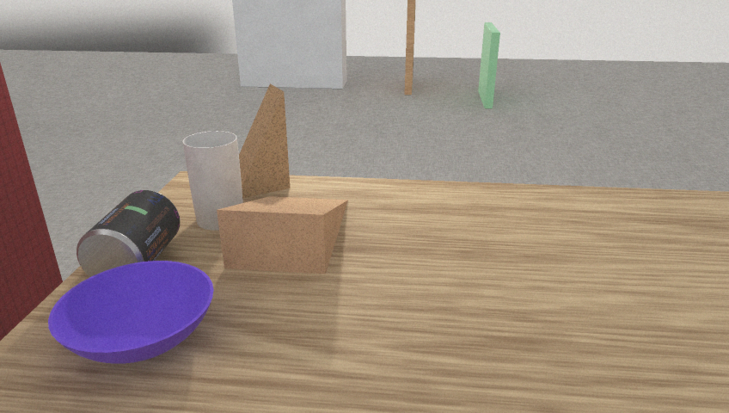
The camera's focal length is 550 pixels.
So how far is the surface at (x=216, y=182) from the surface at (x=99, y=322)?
Approximately 0.227 metres.
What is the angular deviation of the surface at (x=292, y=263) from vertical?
Approximately 0°.
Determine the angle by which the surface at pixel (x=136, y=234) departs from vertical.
Approximately 42°.
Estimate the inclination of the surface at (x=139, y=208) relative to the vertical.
Approximately 69°.
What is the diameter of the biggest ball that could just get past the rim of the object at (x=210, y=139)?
Approximately 0.065 metres.
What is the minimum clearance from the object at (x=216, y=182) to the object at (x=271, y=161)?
Approximately 0.034 metres.
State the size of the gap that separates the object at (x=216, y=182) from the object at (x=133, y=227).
Approximately 0.040 metres.
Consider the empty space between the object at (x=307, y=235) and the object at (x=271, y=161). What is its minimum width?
Approximately 0.013 metres.
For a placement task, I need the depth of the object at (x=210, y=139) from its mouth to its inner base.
Approximately 0.111 metres.
